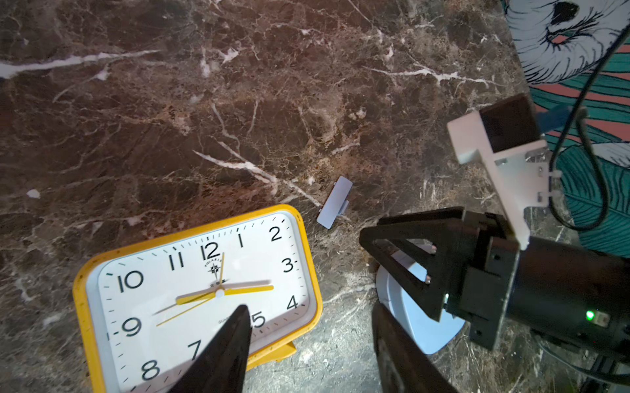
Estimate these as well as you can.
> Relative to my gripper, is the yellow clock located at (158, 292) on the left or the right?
left
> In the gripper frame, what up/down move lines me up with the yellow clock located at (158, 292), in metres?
down: 0.038
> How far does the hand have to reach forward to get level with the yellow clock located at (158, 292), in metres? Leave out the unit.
0.042
